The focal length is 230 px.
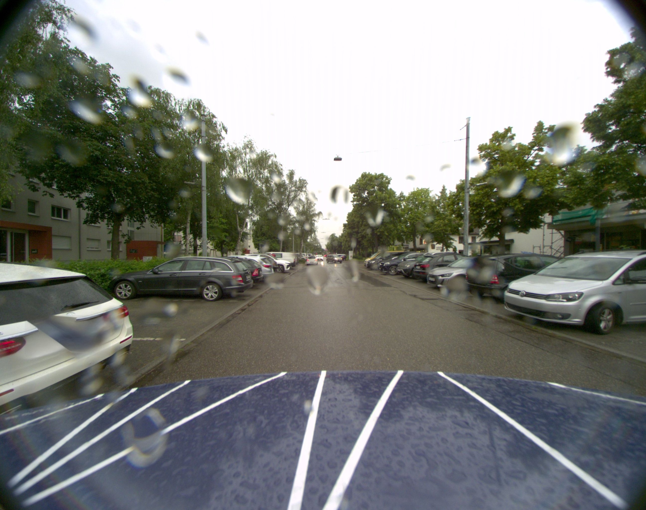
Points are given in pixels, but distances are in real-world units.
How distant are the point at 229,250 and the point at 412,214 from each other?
144 ft

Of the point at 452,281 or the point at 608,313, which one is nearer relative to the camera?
the point at 608,313

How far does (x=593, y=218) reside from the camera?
52.3 feet

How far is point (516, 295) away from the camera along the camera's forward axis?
5353 mm

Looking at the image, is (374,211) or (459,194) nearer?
(459,194)

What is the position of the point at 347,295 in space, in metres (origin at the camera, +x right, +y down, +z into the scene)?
(0.96, 1.54, 9.33)

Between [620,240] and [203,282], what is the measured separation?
27458mm

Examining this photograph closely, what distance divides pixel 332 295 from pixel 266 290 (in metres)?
3.46

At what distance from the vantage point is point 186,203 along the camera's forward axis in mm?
16875

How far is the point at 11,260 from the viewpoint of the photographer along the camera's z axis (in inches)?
558

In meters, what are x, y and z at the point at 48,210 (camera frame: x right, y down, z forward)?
(-23.39, -3.99, 19.26)

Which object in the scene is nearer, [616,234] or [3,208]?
[3,208]

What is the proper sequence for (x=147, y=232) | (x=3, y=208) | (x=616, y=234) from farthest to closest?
1. (x=147, y=232)
2. (x=616, y=234)
3. (x=3, y=208)

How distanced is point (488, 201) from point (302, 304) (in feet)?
52.4

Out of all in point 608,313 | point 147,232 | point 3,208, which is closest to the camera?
point 608,313

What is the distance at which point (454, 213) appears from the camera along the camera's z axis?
19.9 metres

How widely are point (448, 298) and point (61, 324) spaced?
998cm

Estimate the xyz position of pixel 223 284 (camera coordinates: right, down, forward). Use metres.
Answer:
(-3.29, 0.89, 7.44)

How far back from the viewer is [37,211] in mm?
18481

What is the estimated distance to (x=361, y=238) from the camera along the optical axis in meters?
51.3

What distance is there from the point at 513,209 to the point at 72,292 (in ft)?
68.3

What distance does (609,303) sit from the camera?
4369mm

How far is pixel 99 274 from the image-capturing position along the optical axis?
7461 millimetres
